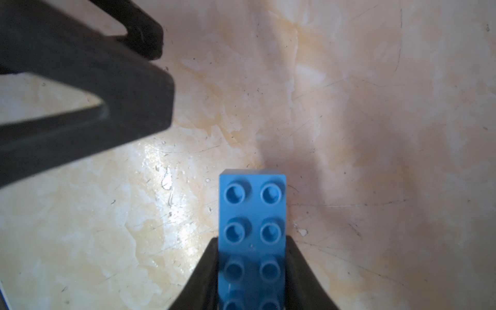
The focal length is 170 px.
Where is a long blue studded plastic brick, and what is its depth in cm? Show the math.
Position in the image: (252, 191)
Edge pixels: (218, 239), (285, 240)
Size in the image = sqrt((285 - 218)**2 + (240 - 239)**2) = 67 px
Actual size ~ 3.2 cm
Distance from the camera = focal length * actual size / size in the image = 170 * 3.2 / 67 = 8.1 cm
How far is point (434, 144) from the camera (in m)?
0.144
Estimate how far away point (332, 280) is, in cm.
14.5
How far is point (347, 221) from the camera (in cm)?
14.4
